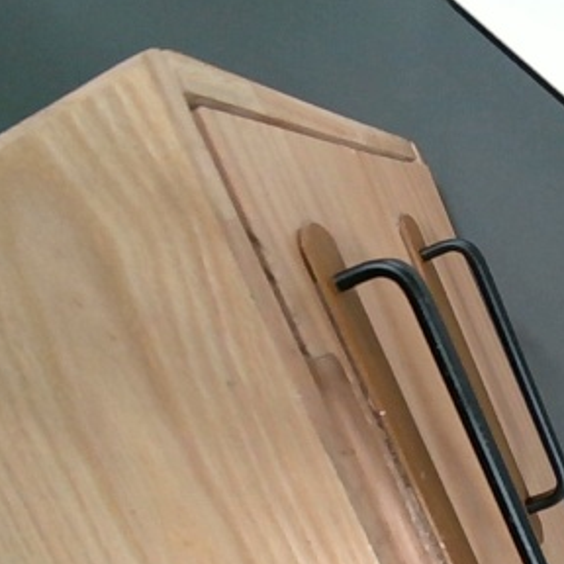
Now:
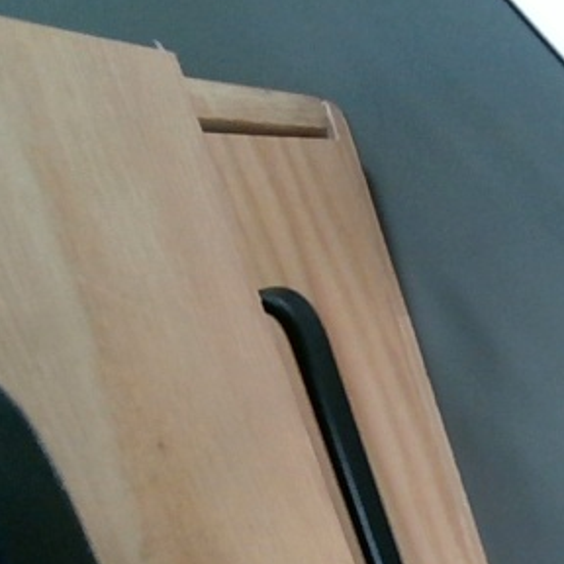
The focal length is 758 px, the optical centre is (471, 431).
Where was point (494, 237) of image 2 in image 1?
[531, 219]
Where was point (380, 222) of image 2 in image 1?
[449, 218]
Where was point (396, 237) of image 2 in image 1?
[462, 227]
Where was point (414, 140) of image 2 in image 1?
[471, 162]
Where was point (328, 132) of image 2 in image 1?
[415, 159]
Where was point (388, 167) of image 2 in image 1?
[453, 181]
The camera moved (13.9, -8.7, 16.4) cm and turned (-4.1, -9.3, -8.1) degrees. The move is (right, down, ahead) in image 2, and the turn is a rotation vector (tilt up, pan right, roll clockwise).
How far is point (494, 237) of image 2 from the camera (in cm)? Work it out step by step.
Match in image 1: (531, 219)
Lens distortion: small
Without the rotation = (531, 219) rotated by (4.1, 9.3, 8.1) degrees = (695, 172)
Parallax in x = 695 - 494 = 201 px
Pixels from centre = 695 - 471 = 224 px
Depth = (focal length * move right - pixels from centre * move ahead) / parallax = (758 * 13.9 - 224 * 16.4) / 201 = (10536.2 - 3673.6) / 201 = 6862.6 / 201 = 34.1 cm
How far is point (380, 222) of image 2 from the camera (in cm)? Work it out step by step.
Match in image 1: (449, 218)
Lens distortion: small
Without the rotation = (449, 218) rotated by (4.1, 9.3, 8.1) degrees = (609, 163)
Parallax in x = 609 - 380 = 229 px
Pixels from centre = 609 - 471 = 138 px
Depth = (focal length * move right - pixels from centre * move ahead) / parallax = (758 * 13.9 - 138 * 16.4) / 229 = (10536.2 - 2263.2) / 229 = 8273 / 229 = 36.1 cm
